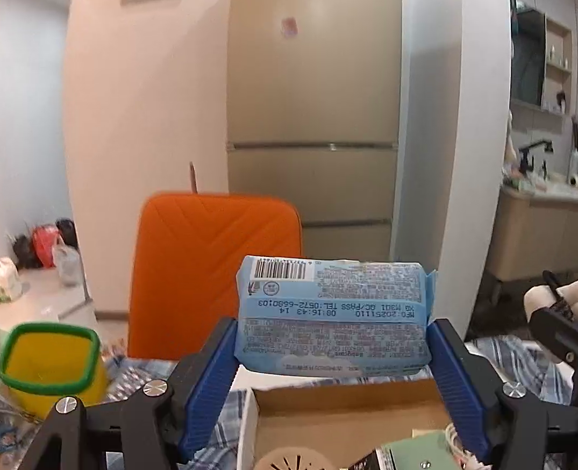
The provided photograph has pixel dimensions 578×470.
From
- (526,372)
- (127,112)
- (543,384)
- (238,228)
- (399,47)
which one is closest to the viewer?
(543,384)

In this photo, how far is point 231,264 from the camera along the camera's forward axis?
596 millimetres

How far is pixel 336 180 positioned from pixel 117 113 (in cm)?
108.2

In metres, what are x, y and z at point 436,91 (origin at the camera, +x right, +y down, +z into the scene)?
(0.567, -0.574, 1.120)

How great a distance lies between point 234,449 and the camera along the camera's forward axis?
293mm

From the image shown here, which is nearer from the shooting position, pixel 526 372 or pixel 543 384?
pixel 543 384

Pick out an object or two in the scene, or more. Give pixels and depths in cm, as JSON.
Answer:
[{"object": "open cardboard box", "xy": [344, 402], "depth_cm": 33.9}]

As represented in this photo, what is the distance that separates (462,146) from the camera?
1.029m

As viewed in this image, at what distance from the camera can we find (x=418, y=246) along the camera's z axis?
137.1 cm

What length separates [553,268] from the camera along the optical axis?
1.254 m

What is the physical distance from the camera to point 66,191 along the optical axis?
265.8 centimetres

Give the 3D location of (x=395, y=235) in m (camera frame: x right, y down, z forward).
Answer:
(0.541, 0.001, 1.625)

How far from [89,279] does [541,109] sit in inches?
105.76

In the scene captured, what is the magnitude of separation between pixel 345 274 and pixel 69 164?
1.731 meters

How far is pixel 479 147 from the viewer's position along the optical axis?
3.381 feet

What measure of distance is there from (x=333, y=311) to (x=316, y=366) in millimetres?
20

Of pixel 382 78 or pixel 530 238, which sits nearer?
pixel 382 78

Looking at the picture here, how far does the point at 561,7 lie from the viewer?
3.688ft
